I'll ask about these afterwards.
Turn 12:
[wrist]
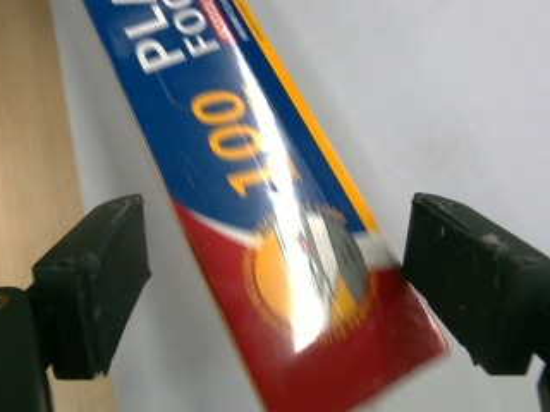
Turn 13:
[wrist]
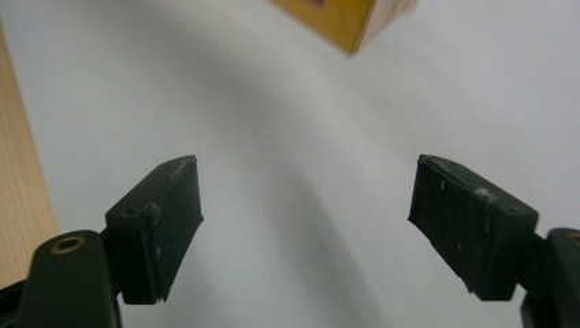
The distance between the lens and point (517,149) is 18.2cm.
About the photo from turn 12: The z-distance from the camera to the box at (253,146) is 11.1cm.
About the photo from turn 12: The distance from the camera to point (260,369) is 9.6cm.
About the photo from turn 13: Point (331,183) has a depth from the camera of 16.6cm.
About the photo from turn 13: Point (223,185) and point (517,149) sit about 17.9cm from each other.
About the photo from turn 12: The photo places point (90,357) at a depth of 6.8cm.
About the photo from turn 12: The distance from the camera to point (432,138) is 23.5cm.
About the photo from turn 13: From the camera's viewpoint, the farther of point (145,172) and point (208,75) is point (208,75).
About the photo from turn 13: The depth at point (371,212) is 16.1cm.
